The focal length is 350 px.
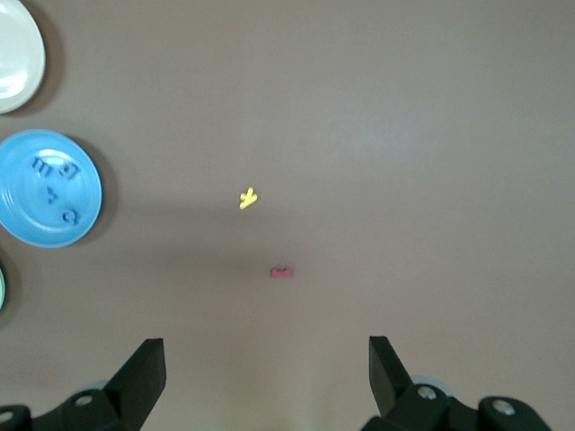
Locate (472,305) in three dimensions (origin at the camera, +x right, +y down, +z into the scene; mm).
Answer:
(328, 159, 619)

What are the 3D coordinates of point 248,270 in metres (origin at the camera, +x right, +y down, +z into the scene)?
(-0.073, 0.096, 0.621)

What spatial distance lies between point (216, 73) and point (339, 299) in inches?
17.39

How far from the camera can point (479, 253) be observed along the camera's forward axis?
1.983 ft

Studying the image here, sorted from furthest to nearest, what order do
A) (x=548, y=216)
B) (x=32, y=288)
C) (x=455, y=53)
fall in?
(x=32, y=288)
(x=548, y=216)
(x=455, y=53)

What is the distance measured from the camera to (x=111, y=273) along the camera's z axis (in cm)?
62.9

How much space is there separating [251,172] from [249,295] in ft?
0.72

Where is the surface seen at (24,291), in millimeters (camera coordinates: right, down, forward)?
(-492, 139, 640)

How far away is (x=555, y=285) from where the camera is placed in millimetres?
609

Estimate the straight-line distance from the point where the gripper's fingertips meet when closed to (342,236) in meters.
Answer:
0.46

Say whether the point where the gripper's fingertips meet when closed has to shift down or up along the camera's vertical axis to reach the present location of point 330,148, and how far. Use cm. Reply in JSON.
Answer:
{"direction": "up", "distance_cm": 17.5}

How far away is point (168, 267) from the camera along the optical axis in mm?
624

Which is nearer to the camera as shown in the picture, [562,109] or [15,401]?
[562,109]

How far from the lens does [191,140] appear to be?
58.9cm

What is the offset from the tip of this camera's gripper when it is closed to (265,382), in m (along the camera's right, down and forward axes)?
(-0.034, 0.254, 0.490)

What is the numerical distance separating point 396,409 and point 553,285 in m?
0.68

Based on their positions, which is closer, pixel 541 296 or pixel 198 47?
pixel 198 47

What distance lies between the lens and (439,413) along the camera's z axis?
0.311ft

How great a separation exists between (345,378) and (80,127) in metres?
0.65

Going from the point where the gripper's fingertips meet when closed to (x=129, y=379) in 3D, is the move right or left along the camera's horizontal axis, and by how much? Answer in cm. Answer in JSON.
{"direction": "left", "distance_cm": 4.3}

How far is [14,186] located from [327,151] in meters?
0.55

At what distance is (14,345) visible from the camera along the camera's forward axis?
658 mm

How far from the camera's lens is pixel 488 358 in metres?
0.63

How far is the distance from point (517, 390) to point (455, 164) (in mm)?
439

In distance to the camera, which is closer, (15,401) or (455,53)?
(455,53)

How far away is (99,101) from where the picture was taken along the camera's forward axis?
22.96 inches

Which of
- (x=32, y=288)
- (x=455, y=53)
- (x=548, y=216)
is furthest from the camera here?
(x=32, y=288)
